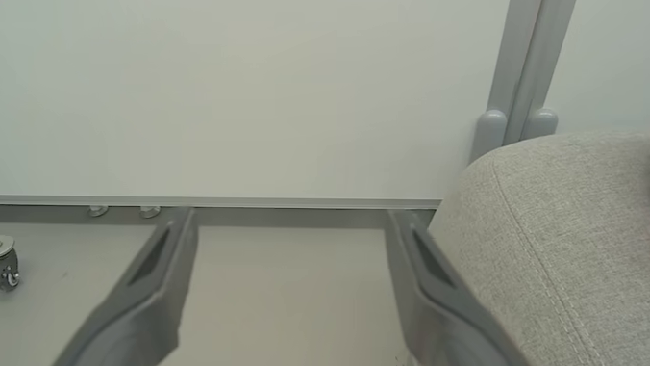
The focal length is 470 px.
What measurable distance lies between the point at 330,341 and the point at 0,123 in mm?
637

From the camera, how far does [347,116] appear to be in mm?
716

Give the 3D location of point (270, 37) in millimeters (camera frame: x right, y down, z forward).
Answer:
(-76, -200, 654)

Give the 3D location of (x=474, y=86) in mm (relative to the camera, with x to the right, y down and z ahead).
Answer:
(208, -134, 691)

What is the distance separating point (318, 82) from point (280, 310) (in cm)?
34.7

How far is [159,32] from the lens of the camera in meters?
0.65

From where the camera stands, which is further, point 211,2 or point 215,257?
point 215,257

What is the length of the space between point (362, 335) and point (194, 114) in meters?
0.42

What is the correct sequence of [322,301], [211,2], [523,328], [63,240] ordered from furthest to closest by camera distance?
[63,240]
[322,301]
[211,2]
[523,328]

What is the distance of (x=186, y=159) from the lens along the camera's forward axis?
75.6 centimetres

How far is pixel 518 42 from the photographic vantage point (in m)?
0.66

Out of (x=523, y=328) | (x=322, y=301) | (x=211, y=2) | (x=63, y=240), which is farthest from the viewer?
(x=63, y=240)

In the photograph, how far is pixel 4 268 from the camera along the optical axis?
0.70 meters

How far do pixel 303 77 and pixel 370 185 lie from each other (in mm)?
210

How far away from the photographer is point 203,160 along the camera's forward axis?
2.486ft

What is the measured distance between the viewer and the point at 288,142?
0.74 meters

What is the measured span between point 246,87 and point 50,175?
39.6cm

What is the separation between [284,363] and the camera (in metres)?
0.63

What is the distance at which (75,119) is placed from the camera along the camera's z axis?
2.356ft

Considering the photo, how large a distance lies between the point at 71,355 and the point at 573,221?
0.33 meters

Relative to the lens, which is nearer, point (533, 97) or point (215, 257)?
point (533, 97)

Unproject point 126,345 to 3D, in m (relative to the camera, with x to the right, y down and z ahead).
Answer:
(-0.032, 0.026, 0.071)

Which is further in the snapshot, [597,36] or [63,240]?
[63,240]
